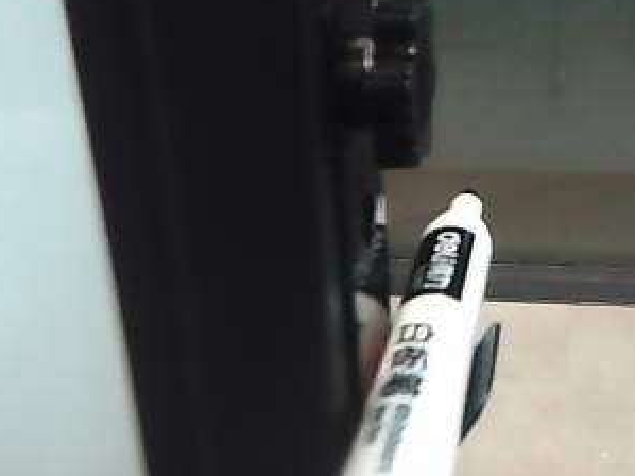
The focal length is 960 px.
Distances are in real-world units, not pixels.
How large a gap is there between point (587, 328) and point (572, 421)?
332mm

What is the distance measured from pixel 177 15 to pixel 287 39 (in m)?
0.01

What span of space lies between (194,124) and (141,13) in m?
0.01

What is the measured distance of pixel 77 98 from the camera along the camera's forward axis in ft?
0.46

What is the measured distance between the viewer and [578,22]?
1.68m

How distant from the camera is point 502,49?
5.644 feet

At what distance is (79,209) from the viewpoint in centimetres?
14.3

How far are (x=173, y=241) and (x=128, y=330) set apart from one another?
0.03 m

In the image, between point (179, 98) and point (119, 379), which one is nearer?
point (179, 98)

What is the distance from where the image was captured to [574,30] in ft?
5.54

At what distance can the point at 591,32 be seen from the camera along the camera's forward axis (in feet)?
5.53

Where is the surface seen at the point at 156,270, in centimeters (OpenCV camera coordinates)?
(-2.2, 0.5, 13.8)

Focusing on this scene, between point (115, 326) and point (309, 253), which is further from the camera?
point (115, 326)

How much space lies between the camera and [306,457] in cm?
13.5

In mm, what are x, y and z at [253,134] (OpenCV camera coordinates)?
(-7, -12, 119)

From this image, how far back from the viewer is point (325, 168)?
0.12 metres

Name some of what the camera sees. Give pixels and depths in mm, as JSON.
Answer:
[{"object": "pen", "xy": [398, 460], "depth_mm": 124}, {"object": "black knob", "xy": [385, 66], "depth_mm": 122}]

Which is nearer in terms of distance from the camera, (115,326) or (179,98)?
(179,98)
